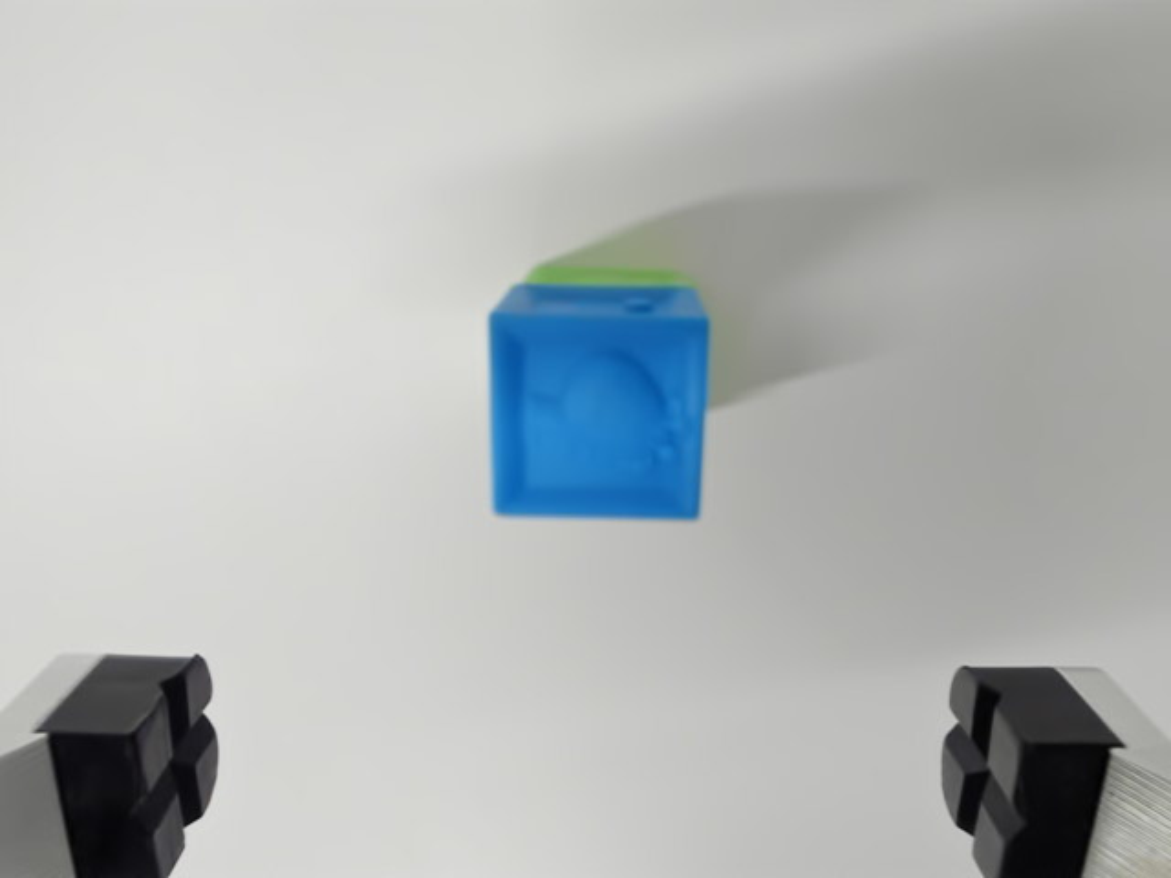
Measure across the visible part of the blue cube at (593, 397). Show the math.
Real size: about 5.3 cm
Endpoints: (493, 397), (705, 397)
Size in the image = 705 - 493 = 212 px
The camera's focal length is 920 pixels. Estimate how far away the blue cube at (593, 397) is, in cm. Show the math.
Depth = focal length * real size / size in the image = 920 * 5.3 / 212 = 23.0 cm
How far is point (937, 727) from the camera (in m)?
0.372
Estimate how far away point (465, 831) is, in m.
0.389
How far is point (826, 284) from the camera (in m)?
0.321
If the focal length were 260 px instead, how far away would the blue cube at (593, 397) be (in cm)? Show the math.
Depth = focal length * real size / size in the image = 260 * 5.3 / 212 = 6.5 cm
